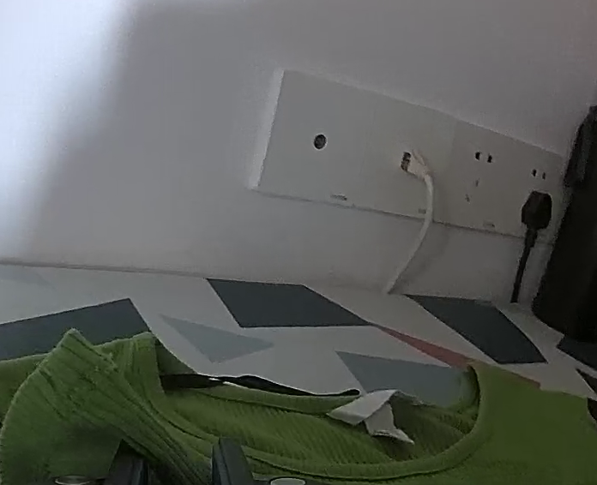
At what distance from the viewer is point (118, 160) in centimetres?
40.2

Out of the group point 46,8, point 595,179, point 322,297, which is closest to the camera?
point 46,8

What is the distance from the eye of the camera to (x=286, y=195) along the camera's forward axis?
1.544 feet

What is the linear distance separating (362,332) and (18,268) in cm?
23.0

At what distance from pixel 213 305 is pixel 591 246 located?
367 millimetres

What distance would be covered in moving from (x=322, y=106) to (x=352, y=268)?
0.137 m

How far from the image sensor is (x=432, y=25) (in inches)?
19.13

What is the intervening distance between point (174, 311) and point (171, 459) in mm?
252

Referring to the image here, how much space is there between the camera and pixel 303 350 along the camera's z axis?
1.238ft

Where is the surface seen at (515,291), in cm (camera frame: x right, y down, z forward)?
(22.3, 4.6, 62.5)

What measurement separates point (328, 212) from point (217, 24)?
167mm

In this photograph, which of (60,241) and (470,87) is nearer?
(60,241)

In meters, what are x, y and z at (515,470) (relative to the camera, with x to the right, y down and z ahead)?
(0.104, 0.102, 0.272)

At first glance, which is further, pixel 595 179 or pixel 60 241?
pixel 595 179

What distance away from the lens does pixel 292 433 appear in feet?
0.831

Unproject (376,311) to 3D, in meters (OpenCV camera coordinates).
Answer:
(0.059, 0.051, 0.479)

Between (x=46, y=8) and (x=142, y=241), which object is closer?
(x=46, y=8)

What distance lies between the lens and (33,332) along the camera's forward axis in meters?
0.301

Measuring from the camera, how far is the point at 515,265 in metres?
0.621

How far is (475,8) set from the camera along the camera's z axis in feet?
1.647

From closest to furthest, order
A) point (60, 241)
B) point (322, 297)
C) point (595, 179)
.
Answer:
point (60, 241)
point (322, 297)
point (595, 179)

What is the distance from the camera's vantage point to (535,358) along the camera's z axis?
47.9cm

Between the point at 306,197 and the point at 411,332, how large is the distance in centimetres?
12.6
